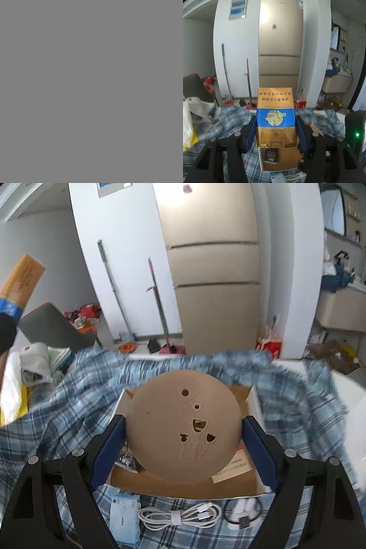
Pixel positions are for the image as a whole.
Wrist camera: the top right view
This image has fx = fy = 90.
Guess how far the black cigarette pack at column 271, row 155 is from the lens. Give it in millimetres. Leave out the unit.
238
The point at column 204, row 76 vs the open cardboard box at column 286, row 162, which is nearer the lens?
open cardboard box at column 286, row 162
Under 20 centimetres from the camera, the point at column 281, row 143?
yes
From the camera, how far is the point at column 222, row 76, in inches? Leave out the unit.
59.3
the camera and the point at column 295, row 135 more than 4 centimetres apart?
yes
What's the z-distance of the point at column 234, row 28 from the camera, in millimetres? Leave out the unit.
1108
